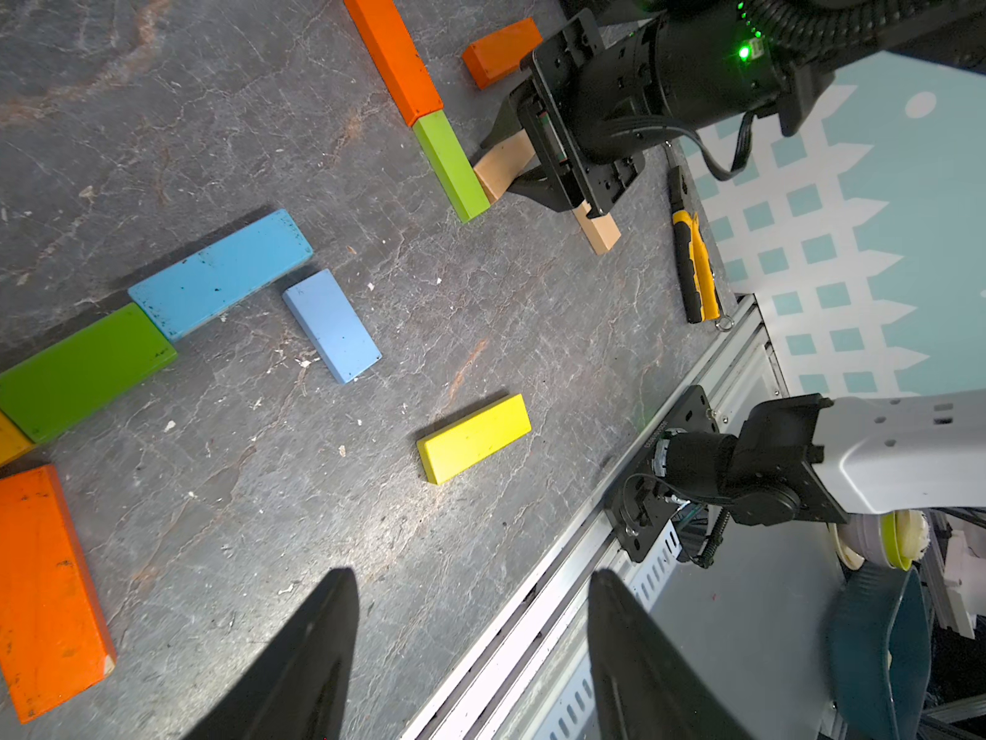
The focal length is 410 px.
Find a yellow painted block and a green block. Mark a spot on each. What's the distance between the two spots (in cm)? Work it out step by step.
Yellow painted block: pixel (487, 430), depth ≈ 29.5 cm
Green block: pixel (76, 376), depth ≈ 18.0 cm
Difference in the image plane ≈ 18.8 cm
Depth difference = 29.5 − 18.0 = 11.5 cm
Total distance = √(difference in the image plane² + depth difference²) = √(18.8² + 11.5²) = 22.0 cm
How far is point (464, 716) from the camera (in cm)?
27.6
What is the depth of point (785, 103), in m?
0.189
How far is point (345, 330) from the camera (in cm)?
24.7
